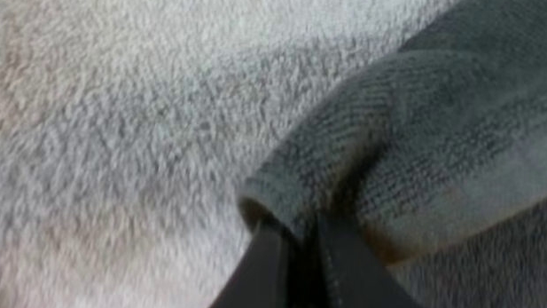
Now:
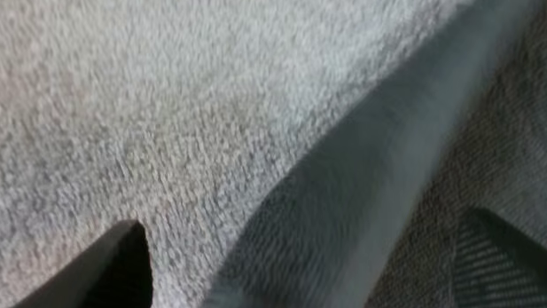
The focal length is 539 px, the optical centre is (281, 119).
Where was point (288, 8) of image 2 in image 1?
out of view
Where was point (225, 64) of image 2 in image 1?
out of view
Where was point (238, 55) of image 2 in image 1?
out of view
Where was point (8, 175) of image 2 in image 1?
out of view
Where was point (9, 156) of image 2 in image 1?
out of view
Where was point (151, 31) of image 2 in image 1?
out of view
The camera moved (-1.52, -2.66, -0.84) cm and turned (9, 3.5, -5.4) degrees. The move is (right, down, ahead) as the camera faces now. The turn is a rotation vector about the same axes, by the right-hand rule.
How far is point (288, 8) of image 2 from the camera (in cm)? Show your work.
Match in image 1: out of view, so can't triangulate
Depth by eye ≈ 18.7 cm
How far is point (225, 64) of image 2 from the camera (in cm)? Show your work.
Match in image 1: out of view, so can't triangulate
Depth by eye ≈ 18.3 cm
